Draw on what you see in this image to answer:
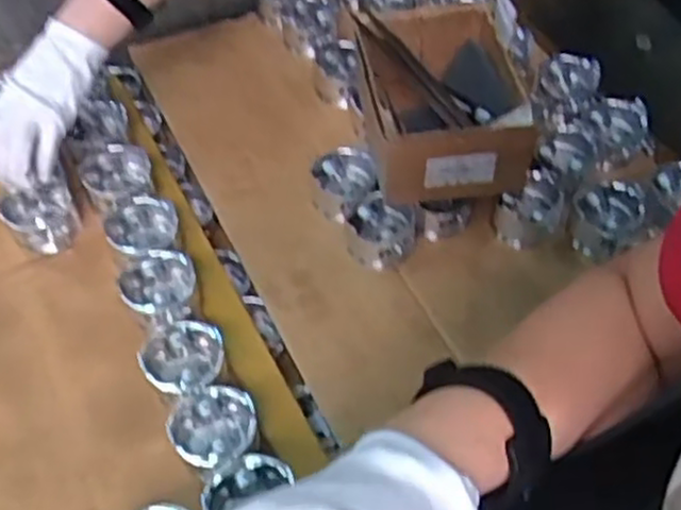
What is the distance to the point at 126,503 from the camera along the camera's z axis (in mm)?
665

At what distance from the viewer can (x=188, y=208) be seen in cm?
88.3

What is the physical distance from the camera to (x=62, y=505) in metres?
0.660

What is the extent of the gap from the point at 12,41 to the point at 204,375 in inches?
21.21

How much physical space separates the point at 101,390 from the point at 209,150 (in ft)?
1.041

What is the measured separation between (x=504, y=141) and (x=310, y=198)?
0.228 metres

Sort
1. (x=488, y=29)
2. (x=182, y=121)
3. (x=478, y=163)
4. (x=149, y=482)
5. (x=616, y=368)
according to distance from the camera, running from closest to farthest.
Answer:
(x=616, y=368) < (x=149, y=482) < (x=478, y=163) < (x=488, y=29) < (x=182, y=121)

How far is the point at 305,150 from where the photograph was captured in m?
0.919

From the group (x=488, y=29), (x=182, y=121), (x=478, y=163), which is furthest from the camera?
(x=182, y=121)

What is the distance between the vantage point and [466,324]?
30.95 inches

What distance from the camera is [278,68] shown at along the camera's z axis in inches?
38.69

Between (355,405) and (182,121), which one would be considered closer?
(355,405)

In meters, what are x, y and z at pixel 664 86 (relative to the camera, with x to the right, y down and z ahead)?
(0.782, -0.406, 1.863)

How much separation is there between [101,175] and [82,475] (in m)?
0.331

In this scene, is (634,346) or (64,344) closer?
(634,346)

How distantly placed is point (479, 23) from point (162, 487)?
1.863ft

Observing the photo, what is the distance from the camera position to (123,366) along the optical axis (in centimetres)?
74.2

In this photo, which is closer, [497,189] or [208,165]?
[497,189]

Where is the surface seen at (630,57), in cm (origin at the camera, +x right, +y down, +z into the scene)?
(68.7, -46.6, 183.1)

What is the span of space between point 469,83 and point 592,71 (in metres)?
0.182

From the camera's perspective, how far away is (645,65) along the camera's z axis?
1846mm

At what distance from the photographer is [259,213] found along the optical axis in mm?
854

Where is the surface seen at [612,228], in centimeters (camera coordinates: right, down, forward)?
(27.5, -2.6, 77.7)
